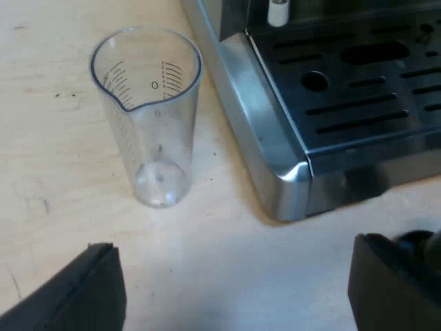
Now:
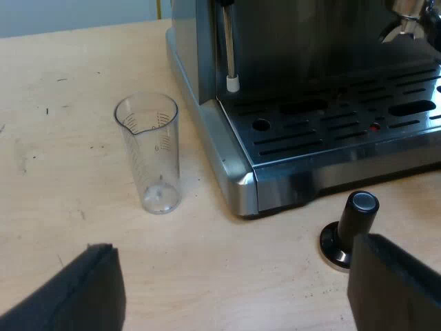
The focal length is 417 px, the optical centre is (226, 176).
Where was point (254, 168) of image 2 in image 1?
[309, 156]
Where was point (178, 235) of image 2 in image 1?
[187, 243]
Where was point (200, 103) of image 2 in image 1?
[221, 39]
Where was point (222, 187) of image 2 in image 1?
[253, 172]
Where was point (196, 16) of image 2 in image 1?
out of view
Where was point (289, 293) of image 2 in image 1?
out of view
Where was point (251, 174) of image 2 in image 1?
[304, 165]
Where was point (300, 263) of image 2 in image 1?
hidden
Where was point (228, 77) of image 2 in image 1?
[272, 2]
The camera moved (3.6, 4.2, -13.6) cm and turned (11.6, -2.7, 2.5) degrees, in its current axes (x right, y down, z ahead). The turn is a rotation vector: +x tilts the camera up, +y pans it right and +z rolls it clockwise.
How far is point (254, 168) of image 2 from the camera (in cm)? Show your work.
Match in image 1: (309, 156)
Lens distortion: small
With the camera's turn undone = (309, 156) rotated by (-11.6, 2.7, -2.5) degrees = (332, 237)
Parallax in x = 332 - 254 = 78 px
Pixels from centre = 332 - 226 = 106 px
Depth = (focal length * move right - pixels from centre * move ahead) / parallax = (417 * 3.6 - 106 * (-13.6)) / 78 = (1501.2 - (-1441.6)) / 78 = 2942.8 / 78 = 37.7 cm
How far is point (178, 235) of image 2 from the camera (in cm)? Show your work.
Match in image 1: (187, 243)
Lens distortion: small
With the camera's turn undone = (187, 243) rotated by (-11.6, 2.7, -2.5) degrees = (210, 335)
Parallax in y = 335 - 235 = 100 px
Pixels from centre = 335 - 176 = 159 px
Depth = (focal length * move down - pixels from centre * move ahead) / parallax = (417 * 4.2 - 159 * (-13.6)) / 100 = (1751.4 - (-2162.4)) / 100 = 3913.8 / 100 = 39.1 cm
